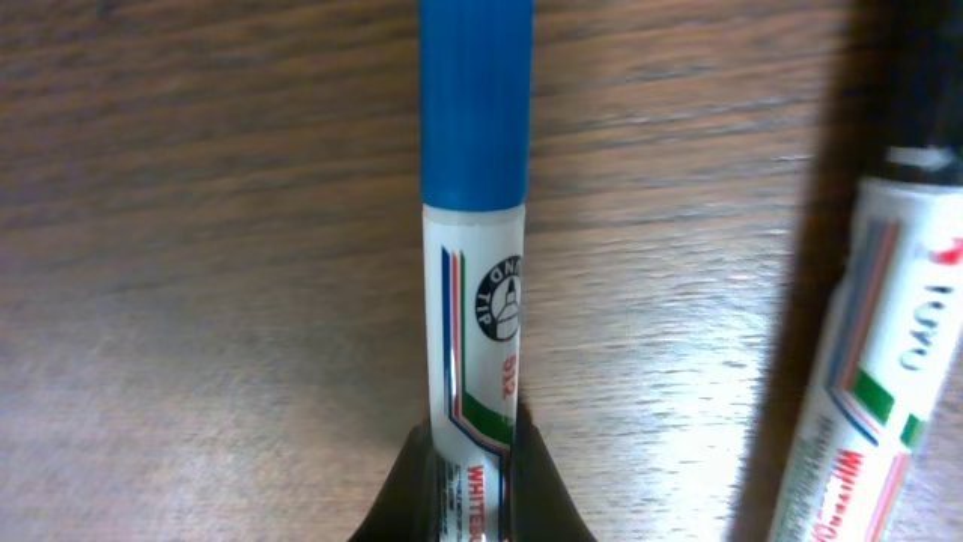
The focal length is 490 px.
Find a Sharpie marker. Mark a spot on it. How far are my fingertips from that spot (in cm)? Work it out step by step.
Where the fingertips would meet: at (476, 448), depth ≈ 9.5 cm
Sharpie marker: at (476, 30), depth ≈ 6.1 cm
Ahead = object depth − fingertip depth = 6.1 − 9.5 = -3.4 cm
Right of the fingertips ≈ 0.0 cm
Down from the fingertips ≈ -6.5 cm
Distance = √(ahead² + right² + down²) = √((-3.4)² + 0.0² + (-6.5)²) = 7.3 cm
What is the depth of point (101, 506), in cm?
11.5
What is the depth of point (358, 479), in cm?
10.5
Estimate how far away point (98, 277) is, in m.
0.092
